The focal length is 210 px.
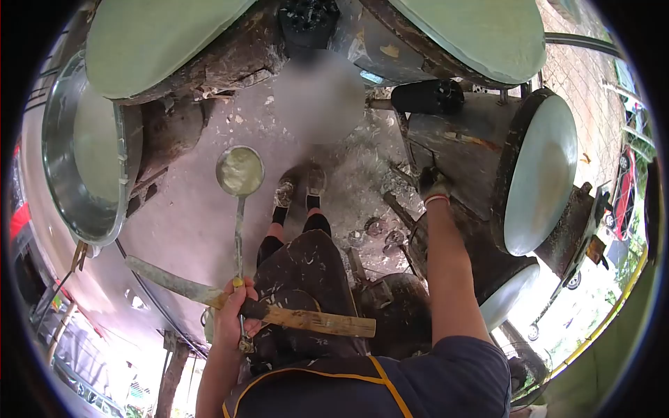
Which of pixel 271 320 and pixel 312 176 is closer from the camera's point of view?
pixel 271 320

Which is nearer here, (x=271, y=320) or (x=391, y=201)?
(x=271, y=320)

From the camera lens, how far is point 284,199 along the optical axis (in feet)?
3.390

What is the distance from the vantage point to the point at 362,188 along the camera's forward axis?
1.144 m

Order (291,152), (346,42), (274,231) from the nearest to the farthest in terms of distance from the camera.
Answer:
(346,42) → (274,231) → (291,152)

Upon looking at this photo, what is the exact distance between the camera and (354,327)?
278 millimetres

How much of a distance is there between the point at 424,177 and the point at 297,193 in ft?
2.139

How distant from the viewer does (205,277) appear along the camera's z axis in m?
1.278

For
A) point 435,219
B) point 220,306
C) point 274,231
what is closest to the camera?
point 220,306

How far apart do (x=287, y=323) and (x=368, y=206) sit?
38.85 inches

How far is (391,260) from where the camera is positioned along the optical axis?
1.429 m

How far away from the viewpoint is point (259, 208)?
3.532 ft

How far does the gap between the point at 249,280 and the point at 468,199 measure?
522mm

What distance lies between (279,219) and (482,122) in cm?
94.2

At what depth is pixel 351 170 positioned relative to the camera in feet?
3.573

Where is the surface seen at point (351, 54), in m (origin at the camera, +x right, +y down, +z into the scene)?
(0.035, -0.359, 0.390)

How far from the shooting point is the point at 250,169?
0.367 metres

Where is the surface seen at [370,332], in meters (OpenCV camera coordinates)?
(0.051, 0.179, 0.279)

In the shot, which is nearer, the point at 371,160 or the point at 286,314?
the point at 286,314

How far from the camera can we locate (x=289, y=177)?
1003 mm

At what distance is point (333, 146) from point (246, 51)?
0.742 meters

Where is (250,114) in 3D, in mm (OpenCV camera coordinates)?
(-408, -467, 887)

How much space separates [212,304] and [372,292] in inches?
34.57
